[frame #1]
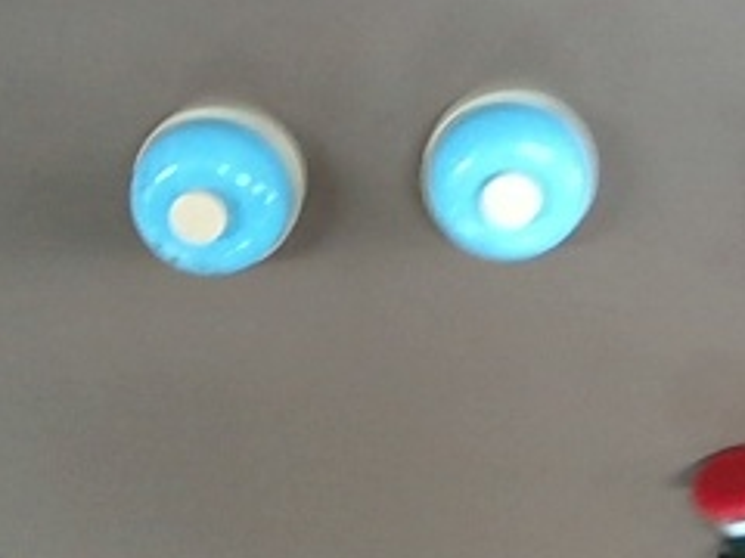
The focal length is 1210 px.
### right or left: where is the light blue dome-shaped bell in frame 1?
Right

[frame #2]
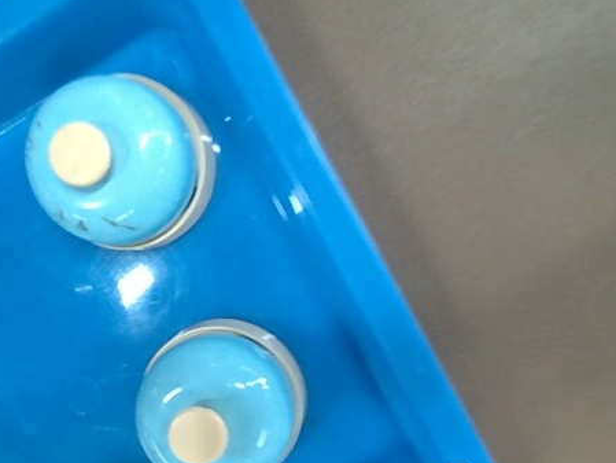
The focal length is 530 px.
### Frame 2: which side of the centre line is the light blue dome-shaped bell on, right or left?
Left

